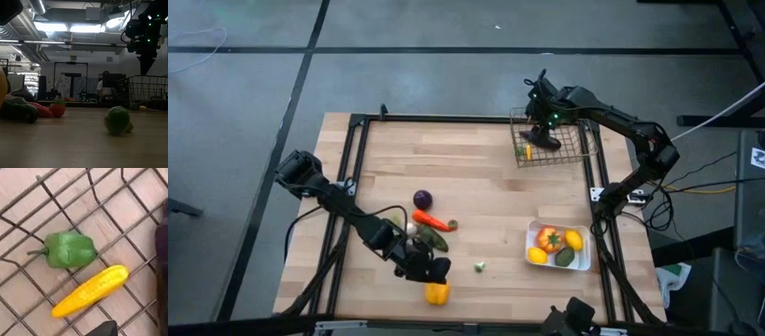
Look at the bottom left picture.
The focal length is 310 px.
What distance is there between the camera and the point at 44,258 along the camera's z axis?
24.7 cm

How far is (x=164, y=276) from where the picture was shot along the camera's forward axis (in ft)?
0.710

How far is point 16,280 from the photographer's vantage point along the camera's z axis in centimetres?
24.8

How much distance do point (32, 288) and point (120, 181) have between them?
10.6 centimetres

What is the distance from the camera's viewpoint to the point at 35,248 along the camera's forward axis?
0.248 m

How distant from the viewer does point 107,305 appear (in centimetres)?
24.6

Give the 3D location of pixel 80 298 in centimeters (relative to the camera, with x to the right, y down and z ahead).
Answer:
(-0.2, 3.3, 22.6)

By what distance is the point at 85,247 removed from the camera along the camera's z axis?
22.6 cm

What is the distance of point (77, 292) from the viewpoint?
228mm

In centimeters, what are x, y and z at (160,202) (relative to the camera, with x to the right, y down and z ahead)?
(6.1, -3.9, 24.6)

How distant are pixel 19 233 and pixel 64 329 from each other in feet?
0.262

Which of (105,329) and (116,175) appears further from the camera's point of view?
(116,175)

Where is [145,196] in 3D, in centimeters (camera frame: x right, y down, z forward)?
(4.9, -4.3, 24.6)

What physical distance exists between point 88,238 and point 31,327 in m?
0.083

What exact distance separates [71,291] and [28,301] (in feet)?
0.107

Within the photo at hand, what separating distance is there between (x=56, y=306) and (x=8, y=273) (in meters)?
0.045

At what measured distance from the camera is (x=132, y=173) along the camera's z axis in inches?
9.72

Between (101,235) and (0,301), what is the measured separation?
0.091 meters

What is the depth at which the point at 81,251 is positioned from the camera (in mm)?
224

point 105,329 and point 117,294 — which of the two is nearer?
point 105,329
